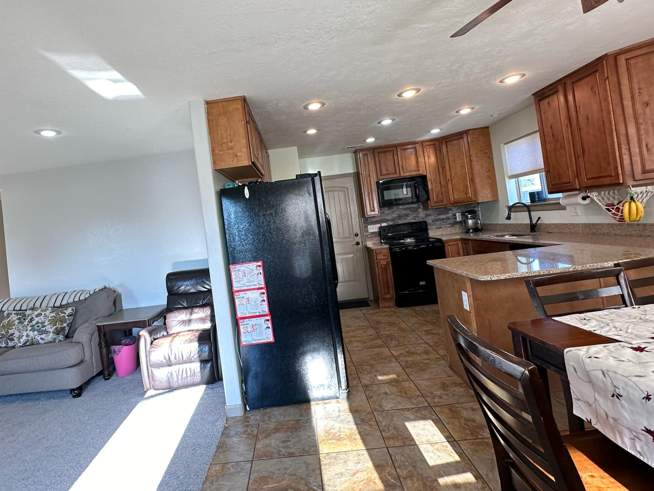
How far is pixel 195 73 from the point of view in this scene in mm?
2149

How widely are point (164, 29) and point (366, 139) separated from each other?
3545 mm

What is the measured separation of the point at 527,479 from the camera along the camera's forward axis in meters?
1.16

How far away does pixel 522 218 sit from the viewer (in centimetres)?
490

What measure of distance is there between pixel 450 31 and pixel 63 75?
7.19 feet

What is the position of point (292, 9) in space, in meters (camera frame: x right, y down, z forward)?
(-0.16, -1.08, 1.67)

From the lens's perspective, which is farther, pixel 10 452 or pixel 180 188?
pixel 180 188

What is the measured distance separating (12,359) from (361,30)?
3.96 meters

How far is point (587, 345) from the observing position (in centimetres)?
139

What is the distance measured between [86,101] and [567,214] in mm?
4401

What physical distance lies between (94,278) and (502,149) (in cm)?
533

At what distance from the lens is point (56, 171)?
4289 mm

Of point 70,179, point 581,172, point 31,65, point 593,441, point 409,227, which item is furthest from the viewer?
point 409,227

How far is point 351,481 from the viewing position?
2.04 meters

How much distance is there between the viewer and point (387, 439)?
2.39 metres

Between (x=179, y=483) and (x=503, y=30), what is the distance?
3.14 meters

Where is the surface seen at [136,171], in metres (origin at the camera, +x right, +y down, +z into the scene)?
(-2.32, -0.91, 4.36)

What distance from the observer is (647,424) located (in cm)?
105

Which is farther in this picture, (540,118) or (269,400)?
(540,118)

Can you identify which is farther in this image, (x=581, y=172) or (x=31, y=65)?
(x=581, y=172)

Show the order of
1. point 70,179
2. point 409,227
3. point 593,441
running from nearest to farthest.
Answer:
1. point 593,441
2. point 70,179
3. point 409,227

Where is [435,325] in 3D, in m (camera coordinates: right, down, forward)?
(1.16, 0.86, 4.51)

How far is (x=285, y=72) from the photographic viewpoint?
2.37 metres
